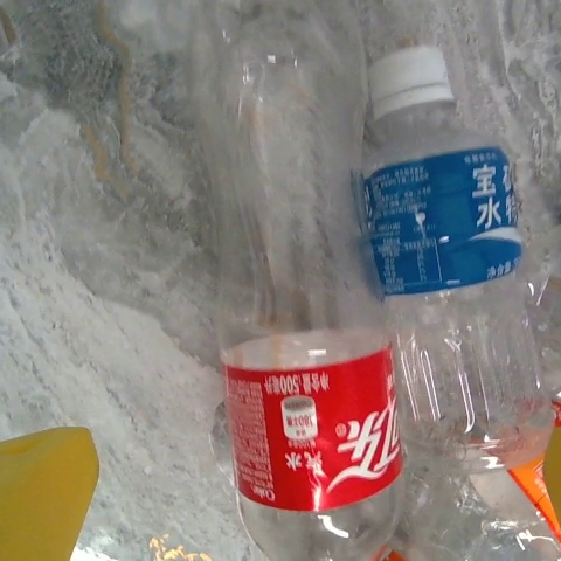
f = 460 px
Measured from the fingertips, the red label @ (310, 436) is 2 inches away.
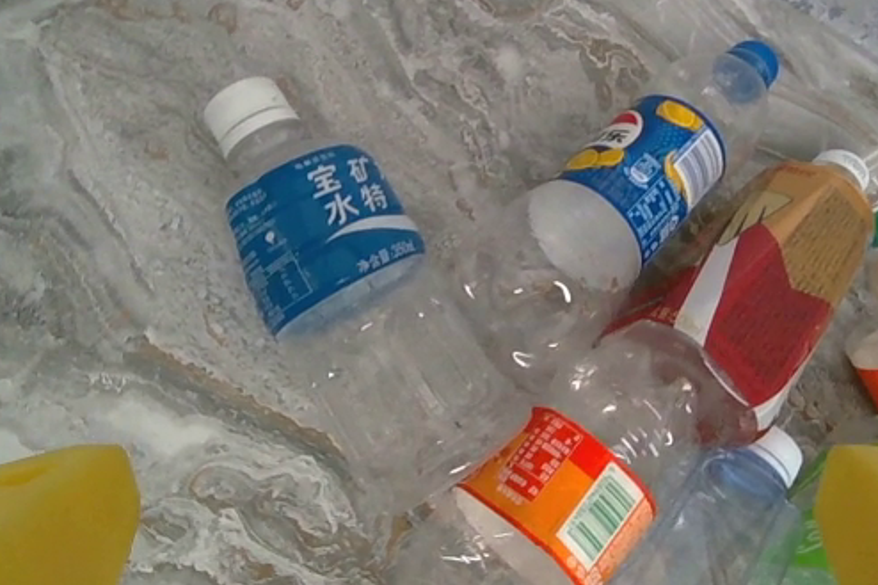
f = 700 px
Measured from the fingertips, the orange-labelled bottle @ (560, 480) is 6 inches away.
